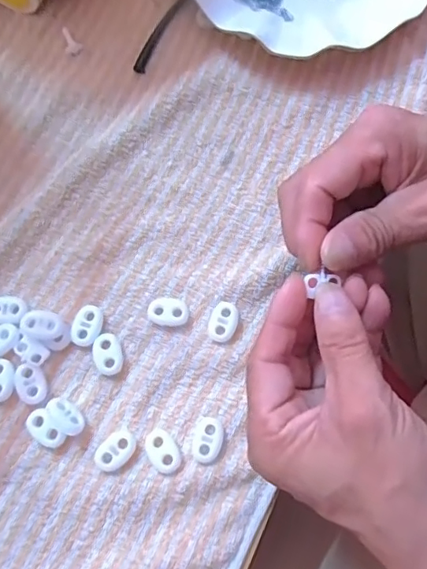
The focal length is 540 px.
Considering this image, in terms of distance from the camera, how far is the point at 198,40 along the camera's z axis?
353mm

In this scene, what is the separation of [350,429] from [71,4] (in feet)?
1.044

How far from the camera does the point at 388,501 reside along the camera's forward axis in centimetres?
21.2

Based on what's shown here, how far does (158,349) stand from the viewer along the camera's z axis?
304mm

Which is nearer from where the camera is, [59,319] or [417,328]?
[59,319]

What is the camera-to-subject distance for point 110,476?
0.941ft

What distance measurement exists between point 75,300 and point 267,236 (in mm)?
117

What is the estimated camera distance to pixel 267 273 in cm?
30.9

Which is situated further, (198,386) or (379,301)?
(198,386)

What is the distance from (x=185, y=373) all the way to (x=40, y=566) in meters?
0.116

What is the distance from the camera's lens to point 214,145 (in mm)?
334

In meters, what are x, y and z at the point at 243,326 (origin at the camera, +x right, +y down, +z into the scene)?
(0.017, 0.023, 0.308)

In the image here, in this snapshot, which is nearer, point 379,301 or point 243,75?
point 379,301

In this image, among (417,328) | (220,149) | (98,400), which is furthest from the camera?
(417,328)

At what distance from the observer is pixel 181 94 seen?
337 millimetres

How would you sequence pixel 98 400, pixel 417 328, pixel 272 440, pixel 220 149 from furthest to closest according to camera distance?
pixel 417 328 > pixel 220 149 > pixel 98 400 > pixel 272 440

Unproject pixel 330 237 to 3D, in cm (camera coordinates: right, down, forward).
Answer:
(5.5, -2.2, 25.2)

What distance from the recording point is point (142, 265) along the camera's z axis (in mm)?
317

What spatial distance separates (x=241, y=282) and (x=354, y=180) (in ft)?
0.299

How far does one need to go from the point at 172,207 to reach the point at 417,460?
0.631ft

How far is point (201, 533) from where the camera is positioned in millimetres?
279

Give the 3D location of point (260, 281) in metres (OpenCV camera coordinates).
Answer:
(0.027, -0.002, 0.308)

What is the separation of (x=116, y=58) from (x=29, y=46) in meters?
0.057
